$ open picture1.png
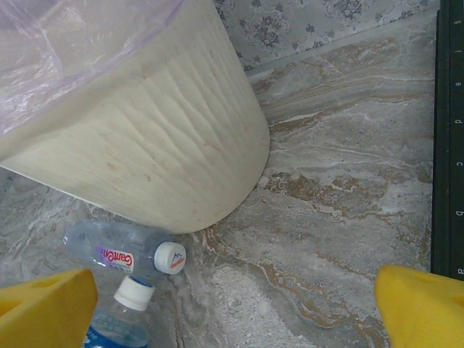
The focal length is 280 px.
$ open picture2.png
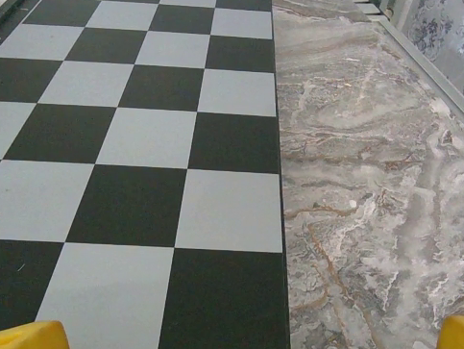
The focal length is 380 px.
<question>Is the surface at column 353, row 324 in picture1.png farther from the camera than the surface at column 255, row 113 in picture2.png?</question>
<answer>Yes</answer>
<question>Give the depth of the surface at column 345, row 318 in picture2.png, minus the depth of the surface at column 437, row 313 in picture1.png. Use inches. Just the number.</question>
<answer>3.7</answer>
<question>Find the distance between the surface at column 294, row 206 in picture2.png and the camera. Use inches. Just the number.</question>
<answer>7.9</answer>
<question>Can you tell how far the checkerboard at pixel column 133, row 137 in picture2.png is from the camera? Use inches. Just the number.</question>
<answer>6.9</answer>
